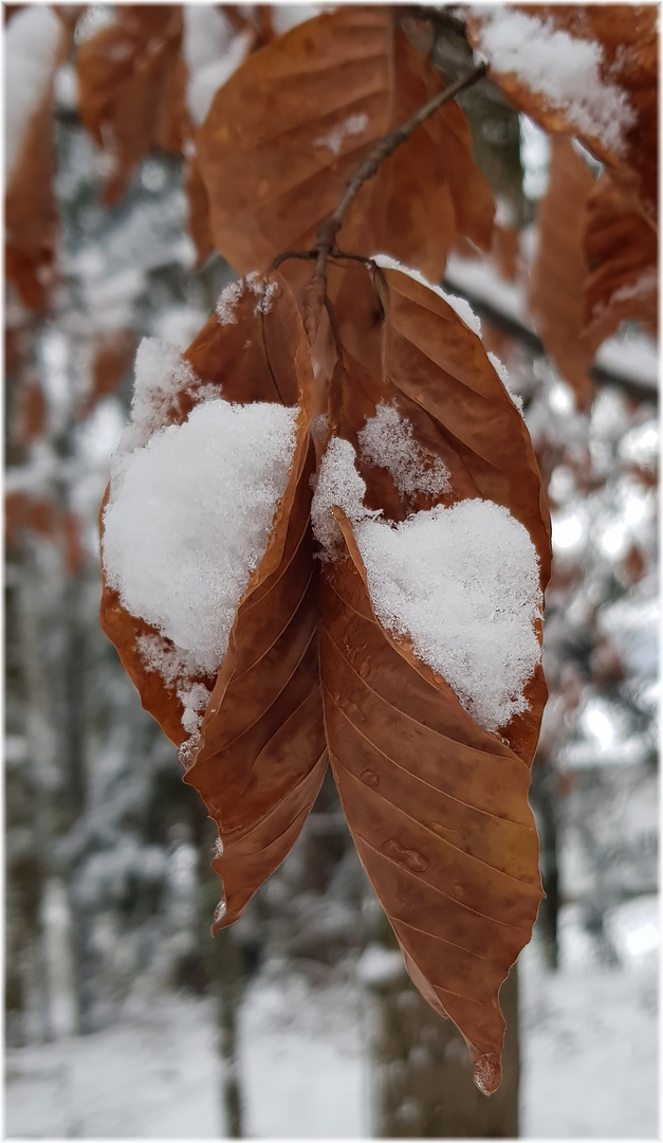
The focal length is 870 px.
Operator: Work out how far the thin twig at x=356, y=185 is from the clump of snow at x=446, y=586.
Robot: ~5.0 cm
Operator: Tell me by how much pixel x=318, y=91 is farther from the camera than the thin twig at x=356, y=185.
Robot: ~3.6 cm
Operator: What depth would a depth sensor at the camera report for the rust-colored leaf at x=406, y=708?
Robot: ~8.1 cm
